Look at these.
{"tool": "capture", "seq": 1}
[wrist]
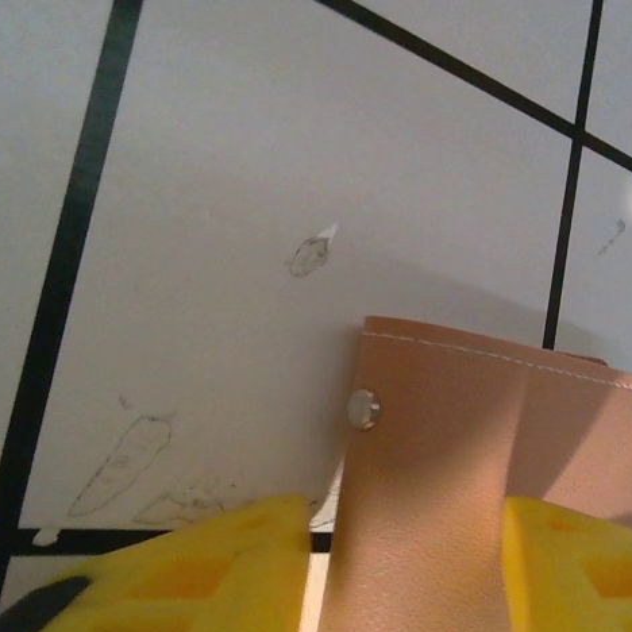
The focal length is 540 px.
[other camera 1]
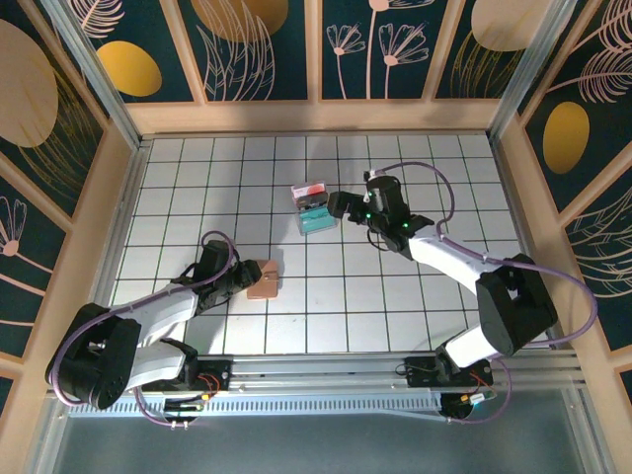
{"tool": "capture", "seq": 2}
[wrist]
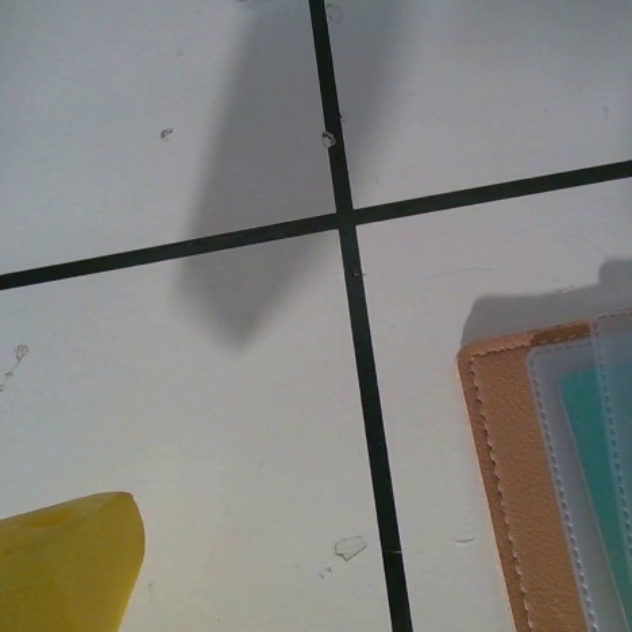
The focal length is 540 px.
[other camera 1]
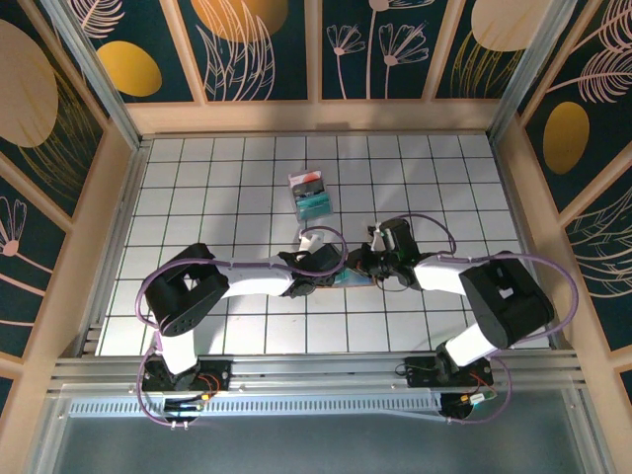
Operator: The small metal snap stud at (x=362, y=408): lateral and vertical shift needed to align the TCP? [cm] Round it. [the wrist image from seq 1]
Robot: Move 1 centimetre to the left and 2 centimetres up to align with the small metal snap stud at (x=362, y=408).
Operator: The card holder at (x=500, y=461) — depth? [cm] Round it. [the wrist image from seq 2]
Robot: Looks like 10 centimetres.
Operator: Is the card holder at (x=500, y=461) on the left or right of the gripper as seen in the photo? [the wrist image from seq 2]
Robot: Right, no doubt.
